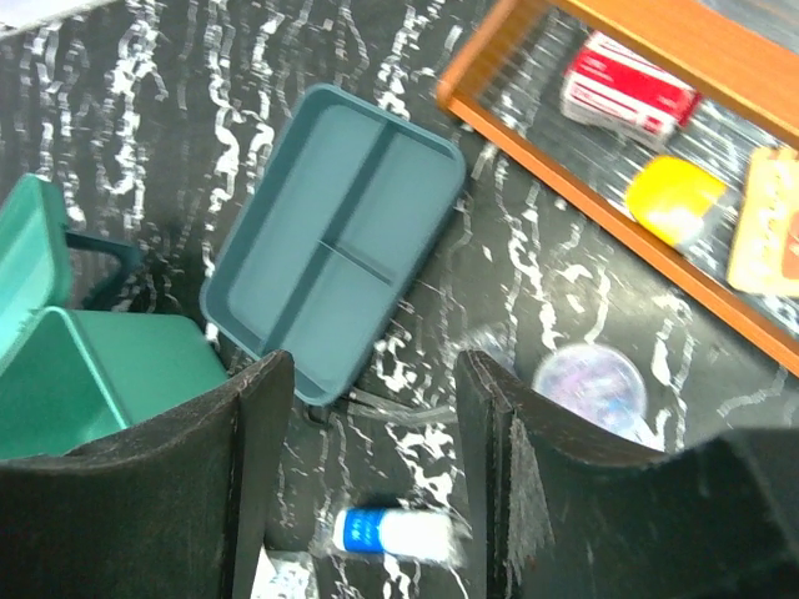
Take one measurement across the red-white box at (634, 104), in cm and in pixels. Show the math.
Real size ~ 7.3 cm
Edge pixels: (569, 65), (675, 129)
Size in the image = sqrt((675 - 569)**2 + (129 - 65)**2) = 124 px
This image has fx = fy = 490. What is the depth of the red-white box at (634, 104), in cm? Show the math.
Distance = focal length * real size / size in the image = 490 * 7.3 / 124 = 28.8 cm
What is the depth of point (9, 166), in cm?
59.5
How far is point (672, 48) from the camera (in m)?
0.165
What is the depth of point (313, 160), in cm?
41.0
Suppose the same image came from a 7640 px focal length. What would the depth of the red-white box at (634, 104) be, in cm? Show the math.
Distance = focal length * real size / size in the image = 7640 * 7.3 / 124 = 449.8 cm
